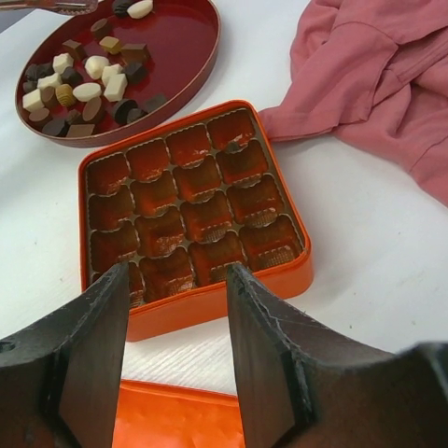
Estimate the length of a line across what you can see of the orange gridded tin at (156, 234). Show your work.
True span ≈ 18.0 cm
Opposite edges: (81, 262), (286, 189)
Span in the image = √((286 − 81)² + (262 − 189)²) = 218 px
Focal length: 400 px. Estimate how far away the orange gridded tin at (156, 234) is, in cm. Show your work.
Depth = focal length × true span / span in the image = 400 × 18.0 / 218 = 33.0 cm
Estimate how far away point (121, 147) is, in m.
0.402
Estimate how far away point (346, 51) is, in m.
0.376
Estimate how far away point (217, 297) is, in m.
0.303
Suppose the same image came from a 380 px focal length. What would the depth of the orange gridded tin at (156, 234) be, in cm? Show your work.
Depth = focal length × true span / span in the image = 380 × 18.0 / 218 = 31.4 cm
